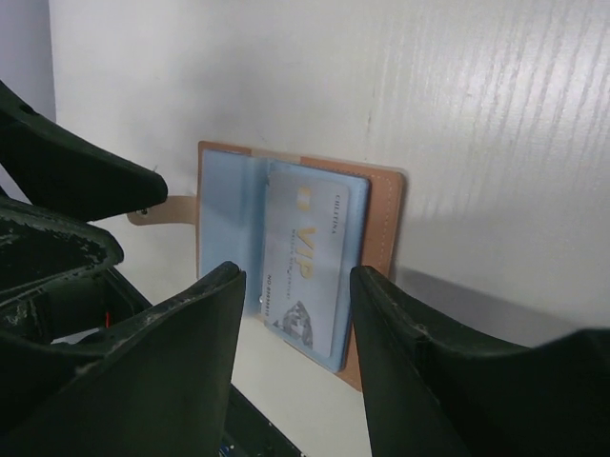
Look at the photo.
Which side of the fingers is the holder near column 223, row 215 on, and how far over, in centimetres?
Left: 4.9 cm.
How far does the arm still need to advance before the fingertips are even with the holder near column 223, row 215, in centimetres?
7.8 cm.
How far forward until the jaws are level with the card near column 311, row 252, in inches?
1.1 in.
